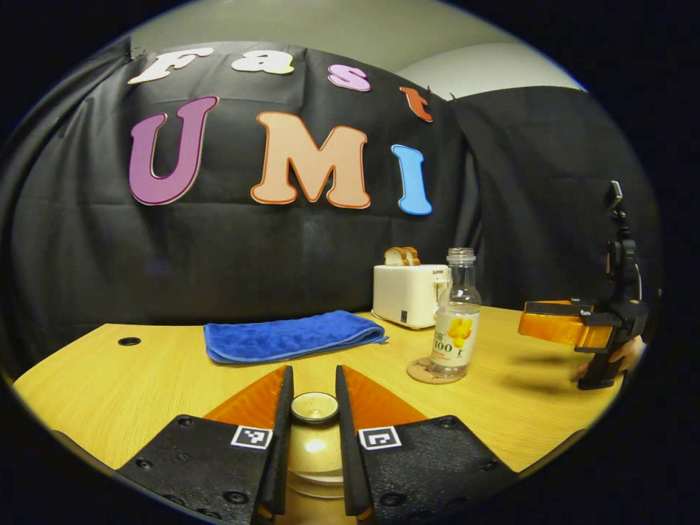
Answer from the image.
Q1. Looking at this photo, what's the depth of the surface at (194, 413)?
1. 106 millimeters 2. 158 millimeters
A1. 2

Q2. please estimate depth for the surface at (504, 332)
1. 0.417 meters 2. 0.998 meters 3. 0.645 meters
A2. 1

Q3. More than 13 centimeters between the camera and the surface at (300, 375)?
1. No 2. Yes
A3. 2

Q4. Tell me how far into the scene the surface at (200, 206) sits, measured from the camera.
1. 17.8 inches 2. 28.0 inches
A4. 1

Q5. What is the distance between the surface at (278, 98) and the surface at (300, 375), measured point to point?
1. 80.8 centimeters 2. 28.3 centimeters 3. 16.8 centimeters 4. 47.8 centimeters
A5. 1

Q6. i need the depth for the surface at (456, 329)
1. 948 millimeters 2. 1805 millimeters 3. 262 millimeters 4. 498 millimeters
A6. 3

